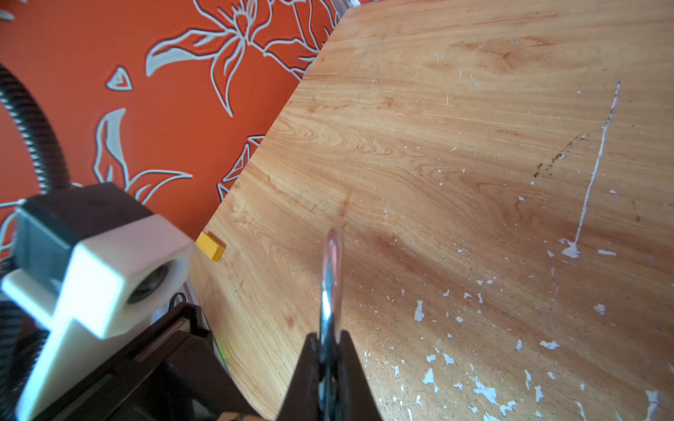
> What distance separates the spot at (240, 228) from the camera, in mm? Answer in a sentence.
The spot at (240, 228) is at a depth of 492 mm.
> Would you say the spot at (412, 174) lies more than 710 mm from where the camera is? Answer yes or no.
no
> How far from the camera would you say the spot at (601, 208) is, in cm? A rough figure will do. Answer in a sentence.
From the viewpoint of this photo, the spot at (601, 208) is 22 cm away.
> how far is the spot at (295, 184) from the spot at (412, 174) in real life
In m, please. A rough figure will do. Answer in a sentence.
The direct distance between the spot at (412, 174) and the spot at (295, 184) works out to 0.22 m.
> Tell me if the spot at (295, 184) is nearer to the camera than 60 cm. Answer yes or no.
yes
